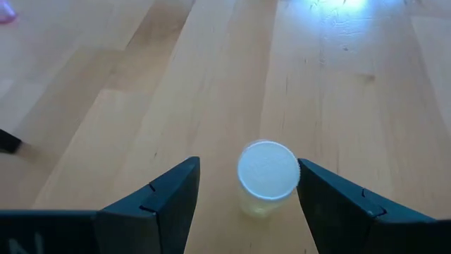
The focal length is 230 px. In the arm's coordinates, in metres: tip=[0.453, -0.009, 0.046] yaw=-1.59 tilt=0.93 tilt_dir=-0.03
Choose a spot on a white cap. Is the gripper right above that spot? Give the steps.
White cap: at (268, 165)
Spot straight below the gripper: (248, 168)
Offset right in the image ≈ 0.008 m
Offset up in the image ≈ -0.004 m
Image right, in the arm's axes = (cos(yaw), sin(yaw)) = (cos(-1.59), sin(-1.59)) = (-0.019, -1.000)
Image up, in the arm's axes = (-sin(yaw), cos(yaw)) = (1.000, -0.019)
Move = offset right × image right + offset up × image up = 0.008 × (-0.019, -1.000) + (-0.004) × (1.000, -0.019) = (-0.004, -0.008) m
Target = tip + move = (0.453, -0.009) + (-0.004, -0.008) = (0.449, -0.017) m
Length of the move = √((-0.004)² + (-0.008)²) = 0.009 m
Lined up (within 0.02 m)? 0.009 < 0.02, so yes
